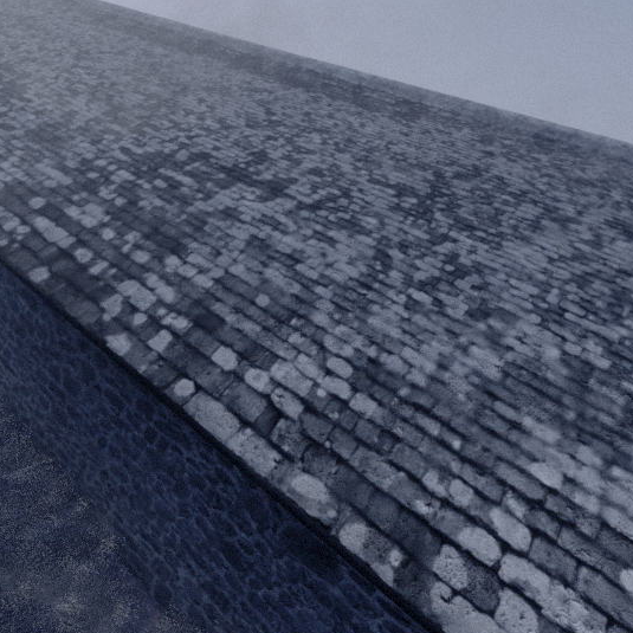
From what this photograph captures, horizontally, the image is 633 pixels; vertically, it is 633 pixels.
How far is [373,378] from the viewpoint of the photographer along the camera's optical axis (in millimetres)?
4708

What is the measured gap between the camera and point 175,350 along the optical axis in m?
4.87

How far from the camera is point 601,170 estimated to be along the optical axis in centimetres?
746

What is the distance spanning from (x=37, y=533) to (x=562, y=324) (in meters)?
7.52

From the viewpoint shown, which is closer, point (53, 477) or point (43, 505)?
point (43, 505)

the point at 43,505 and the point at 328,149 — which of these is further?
the point at 328,149

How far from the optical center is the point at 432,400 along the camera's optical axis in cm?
456

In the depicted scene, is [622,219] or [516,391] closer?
[516,391]

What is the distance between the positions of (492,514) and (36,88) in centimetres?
1338

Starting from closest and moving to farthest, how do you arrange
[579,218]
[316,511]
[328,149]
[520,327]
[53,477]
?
[316,511]
[520,327]
[53,477]
[579,218]
[328,149]

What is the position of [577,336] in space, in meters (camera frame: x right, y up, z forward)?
(3.36, -0.24, 5.09)

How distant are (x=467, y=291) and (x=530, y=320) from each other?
33.8 inches

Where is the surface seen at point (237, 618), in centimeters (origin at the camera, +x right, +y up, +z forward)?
(-95, -355, 460)

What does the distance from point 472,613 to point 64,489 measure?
552 centimetres

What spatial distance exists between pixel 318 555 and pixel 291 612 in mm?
819

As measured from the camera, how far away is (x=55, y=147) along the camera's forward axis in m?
7.75

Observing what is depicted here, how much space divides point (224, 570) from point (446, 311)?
14.1 feet

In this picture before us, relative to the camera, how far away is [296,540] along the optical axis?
4149 mm

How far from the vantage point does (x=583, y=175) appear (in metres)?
7.35

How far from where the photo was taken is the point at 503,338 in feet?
16.6

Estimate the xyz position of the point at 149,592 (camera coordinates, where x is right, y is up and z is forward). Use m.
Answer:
(-2.29, -3.73, 5.22)

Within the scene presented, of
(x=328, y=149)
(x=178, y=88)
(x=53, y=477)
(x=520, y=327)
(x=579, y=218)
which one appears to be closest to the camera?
(x=520, y=327)

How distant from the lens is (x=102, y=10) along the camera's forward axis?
13203 mm
